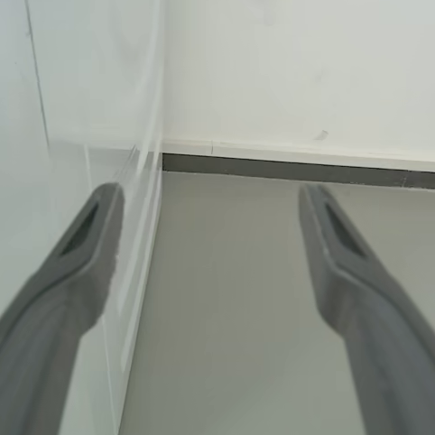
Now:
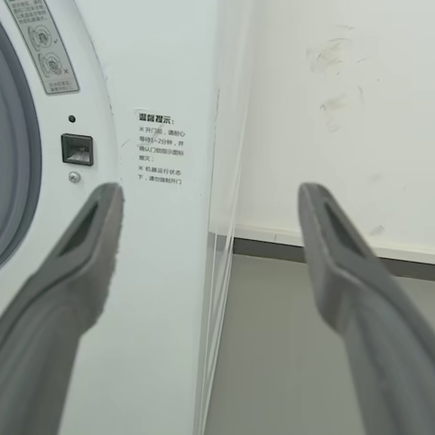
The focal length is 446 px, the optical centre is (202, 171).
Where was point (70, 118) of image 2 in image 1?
out of view
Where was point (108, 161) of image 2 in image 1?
out of view
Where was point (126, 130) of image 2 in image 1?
out of view
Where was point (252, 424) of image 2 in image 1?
[185, 352]
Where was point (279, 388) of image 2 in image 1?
[215, 310]
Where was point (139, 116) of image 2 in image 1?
out of view
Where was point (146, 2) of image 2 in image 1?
out of view
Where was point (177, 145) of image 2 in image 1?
out of view
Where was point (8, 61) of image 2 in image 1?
out of view
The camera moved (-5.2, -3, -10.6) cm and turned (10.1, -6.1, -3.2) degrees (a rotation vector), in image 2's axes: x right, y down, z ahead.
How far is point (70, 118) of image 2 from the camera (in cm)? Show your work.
In image 1: out of view, so can't triangulate
Estimated depth ≈ 30.7 cm
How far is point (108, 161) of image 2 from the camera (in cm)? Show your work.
In image 1: out of view, so can't triangulate
Estimated depth ≈ 31.3 cm
